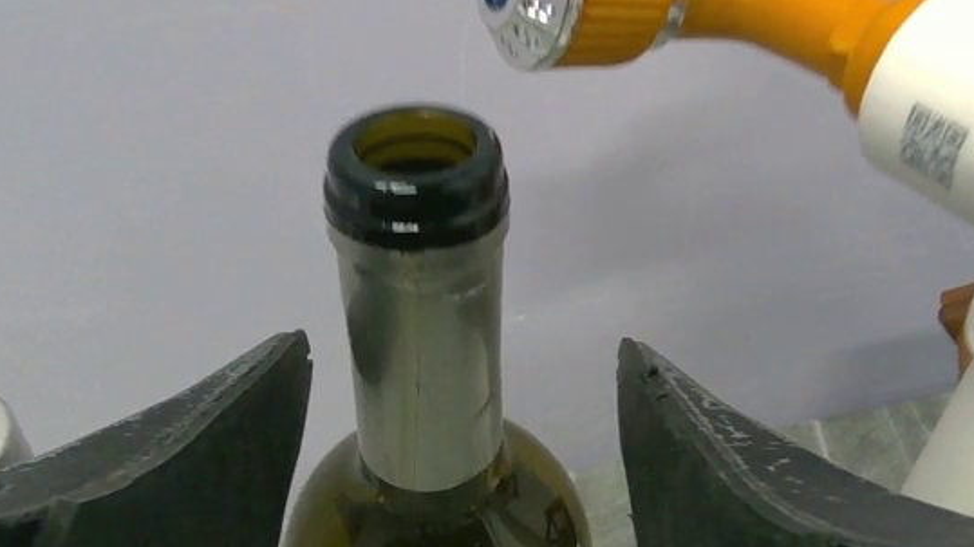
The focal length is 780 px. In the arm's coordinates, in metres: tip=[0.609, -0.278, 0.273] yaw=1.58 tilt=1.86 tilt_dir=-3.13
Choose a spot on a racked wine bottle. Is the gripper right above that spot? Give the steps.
Racked wine bottle: at (436, 538)
Going straight down, the gripper lands at: (463, 354)
Error right in the image ~ -0.005 m
Error up in the image ~ -0.015 m
Image right, in the arm's axes = (cos(yaw), sin(yaw)) = (cos(1.58), sin(1.58)) = (-0.009, 1.000)
Image up, in the arm's axes = (-sin(yaw), cos(yaw)) = (-1.000, -0.009)
Move = error right * image right + error up * image up = -0.005 * (-0.009, 1.000) + (-0.015) * (-1.000, -0.009) = (0.015, -0.005) m
New position = tip + move = (0.609, -0.278) + (0.015, -0.005) = (0.624, -0.283) m
Length of the move = sqrt(0.015**2 + (-0.005)**2) = 0.016 m
Lined up (within 0.02 m)? 0.016 < 0.02, so yes
